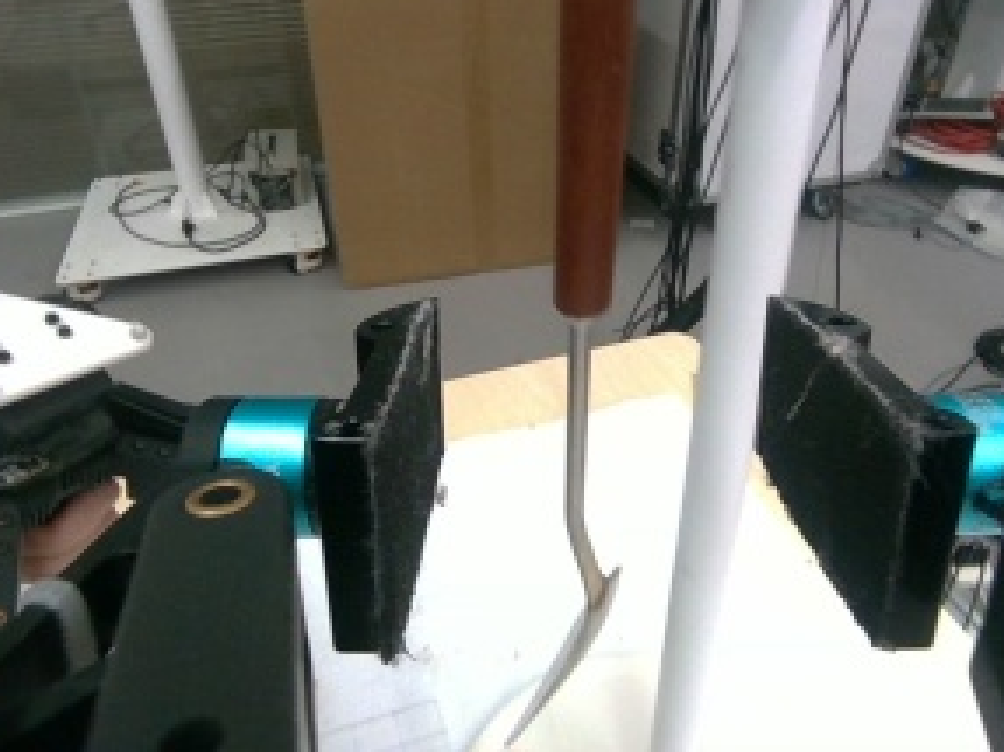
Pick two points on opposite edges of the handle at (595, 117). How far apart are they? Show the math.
Real span ~ 1.5 cm
Edges: (562, 116), (625, 119)
Span in the image = sqrt((625 - 562)**2 + (119 - 116)**2) = 63 px
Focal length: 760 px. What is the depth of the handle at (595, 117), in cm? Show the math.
Depth = focal length * real span / span in the image = 760 * 1.5 / 63 = 18.1 cm
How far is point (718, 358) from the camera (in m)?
0.201
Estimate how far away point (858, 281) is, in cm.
210.2
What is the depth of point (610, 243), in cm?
20.9
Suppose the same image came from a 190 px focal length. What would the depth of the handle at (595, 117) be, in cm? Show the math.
Depth = focal length * real span / span in the image = 190 * 1.5 / 63 = 4.5 cm
